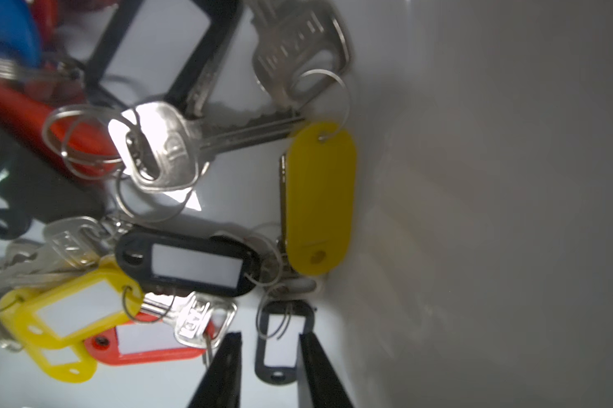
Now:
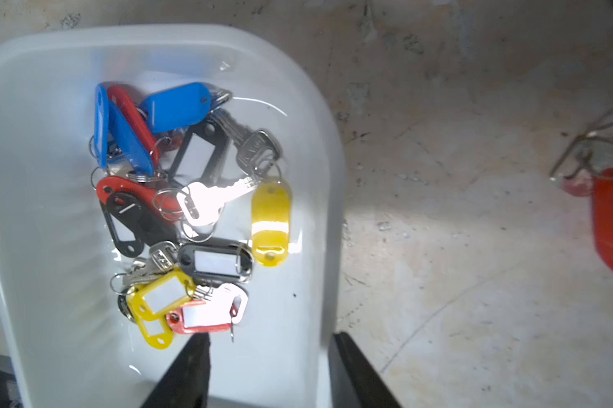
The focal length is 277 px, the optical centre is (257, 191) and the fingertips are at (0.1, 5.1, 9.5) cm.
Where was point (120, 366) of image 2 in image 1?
[1, 405]
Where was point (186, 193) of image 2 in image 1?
[131, 124]
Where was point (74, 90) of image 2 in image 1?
out of view
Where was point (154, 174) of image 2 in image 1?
[44, 64]
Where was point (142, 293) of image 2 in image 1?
[35, 306]
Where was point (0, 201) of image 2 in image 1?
out of view
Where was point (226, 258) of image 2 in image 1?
[214, 260]
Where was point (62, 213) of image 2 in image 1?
out of view
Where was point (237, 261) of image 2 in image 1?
[235, 267]
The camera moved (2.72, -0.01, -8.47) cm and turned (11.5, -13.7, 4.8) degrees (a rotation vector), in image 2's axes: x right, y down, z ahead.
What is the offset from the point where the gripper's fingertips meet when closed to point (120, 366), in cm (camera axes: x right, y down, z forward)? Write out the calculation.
Match in image 1: (1, 405)
Lens distortion: small
With the camera's turn undone = (1, 405) rotated by (-11.5, 13.7, -4.8) degrees = (89, 479)
Parallax in y = 479 - 366 = 113 px
Pixels from centre = 479 - 191 = 288 px
Depth = (focal length * move down - pixels from centre * move ahead) / parallax = (277 * (-0.01) - 288 * (-8.47)) / 113 = (-2.77 - (-2439.36)) / 113 = 2436.59 / 113 = 21.6 cm
Right of the camera: about -10.7 cm
Down from the camera: about 12.8 cm
From the fingertips = (right, down, depth) - fingertips = (-10.7, 12.8, 21.6) - (0.1, 5.1, 9.5) = (-10.8, 7.7, 12.1) cm
Between the fingers? no
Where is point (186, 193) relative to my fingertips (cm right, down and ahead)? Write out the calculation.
Match in image 1: (131, 124)
Lens distortion: small
With the camera's turn undone = (131, 124) rotated by (-11.5, 13.7, -4.8) degrees = (204, 191)
Parallax in x = 204 - 186 = 18 px
Pixels from centre = 204 - 257 = -53 px
Depth = (focal length * move right - pixels from centre * move ahead) / parallax = (277 * 2.72 - (-53) * (-8.47)) / 18 = (753.44 - 448.91) / 18 = 304.53 / 18 = 16.9 cm
Right of the camera = (x - centre x) * depth / focal length = (186 - 257) * 16.9 / 277 = -4.3 cm
Down from the camera = (y - centre y) * depth / focal length = (193 - 191) * 16.9 / 277 = 0.1 cm
From the fingertips = (right, down, depth) - fingertips = (-4.3, 0.1, 16.9) - (0.1, 5.1, 9.5) = (-4.4, -5.0, 7.4) cm
Between the fingers? no
